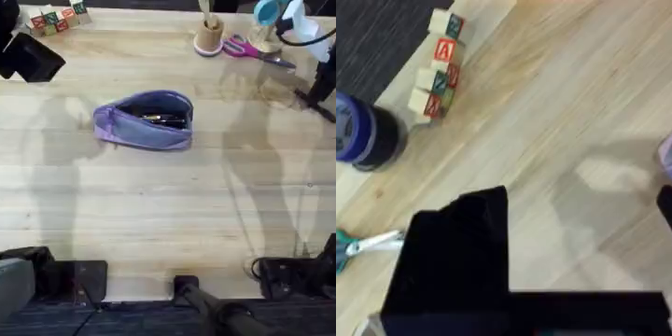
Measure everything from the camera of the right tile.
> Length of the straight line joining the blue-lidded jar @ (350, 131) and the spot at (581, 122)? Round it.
About 33 centimetres
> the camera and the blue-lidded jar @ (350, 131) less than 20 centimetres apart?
No
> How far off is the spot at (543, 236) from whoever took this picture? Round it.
About 45 centimetres
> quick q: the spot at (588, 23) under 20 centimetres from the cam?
No
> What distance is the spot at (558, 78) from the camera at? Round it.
About 45 centimetres
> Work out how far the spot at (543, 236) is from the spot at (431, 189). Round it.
About 19 centimetres
